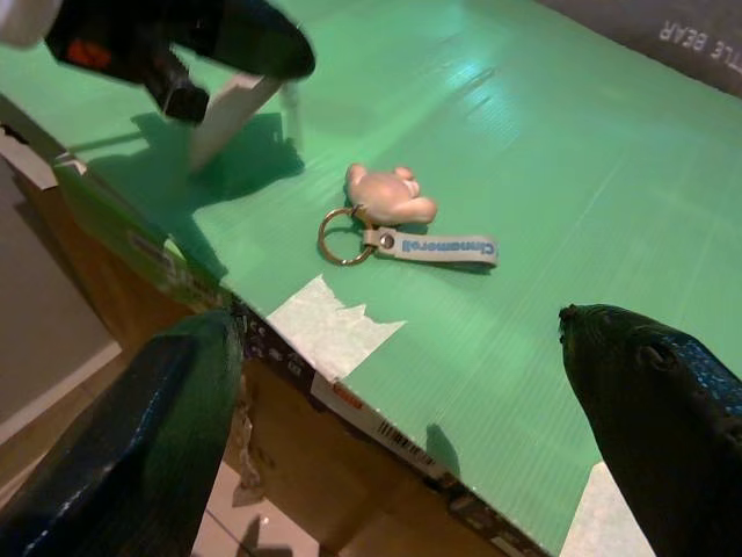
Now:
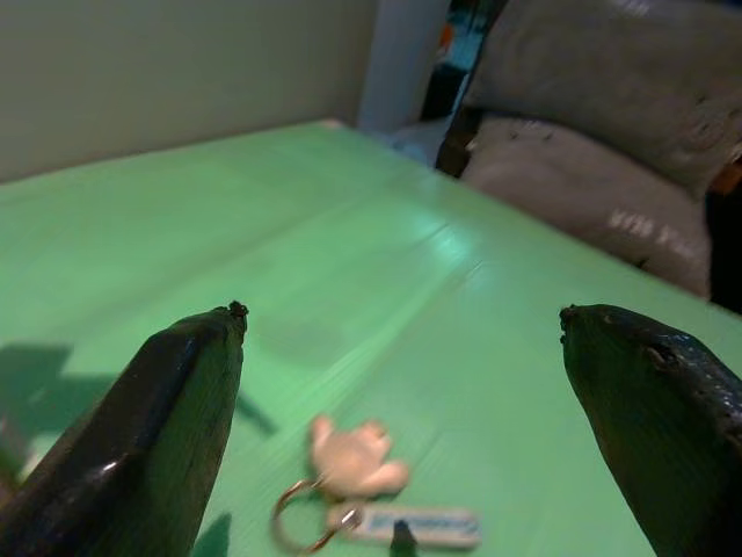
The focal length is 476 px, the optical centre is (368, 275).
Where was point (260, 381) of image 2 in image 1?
[299, 144]
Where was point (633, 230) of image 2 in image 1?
[685, 43]
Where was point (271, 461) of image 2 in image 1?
[314, 202]
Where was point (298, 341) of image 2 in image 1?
[332, 116]
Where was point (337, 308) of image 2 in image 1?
[368, 90]
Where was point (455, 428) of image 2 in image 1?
[479, 188]
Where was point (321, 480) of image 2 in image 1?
[358, 207]
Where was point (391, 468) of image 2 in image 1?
[420, 201]
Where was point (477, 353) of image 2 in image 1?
[503, 133]
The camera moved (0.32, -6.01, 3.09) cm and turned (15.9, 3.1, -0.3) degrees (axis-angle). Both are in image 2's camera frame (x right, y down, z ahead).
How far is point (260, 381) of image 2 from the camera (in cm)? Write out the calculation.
Same point in image 1: (299, 144)
Lens distortion: small
With the camera's turn undone = (299, 144) rotated by (-15.9, -3.1, 0.3) degrees = (276, 278)
Parallax in y = 278 - 381 = -103 px
Pixels from centre = 278 - 275 = 3 px
Depth = (focal length * move down - pixels from centre * move ahead) / parallax = (476 * (-6.01) - 3 * 3.09) / (-103) = (-2860.76 - 9.27) / (-103) = -2870.03 / (-103) = 27.9 cm
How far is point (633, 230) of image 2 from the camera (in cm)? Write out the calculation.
Same point in image 1: (685, 43)
Lens distortion: small
With the camera's turn undone = (685, 43) rotated by (-15.9, -3.1, 0.3) degrees = (625, 196)
Parallax in y = 196 - 230 = -34 px
Pixels from centre = 196 - 275 = -79 px
Depth = (focal length * move down - pixels from centre * move ahead) / parallax = (476 * (-6.01) - (-79) * 3.09) / (-34) = (-2860.76 - (-244.11)) / (-34) = -2616.65 / (-34) = 77.0 cm
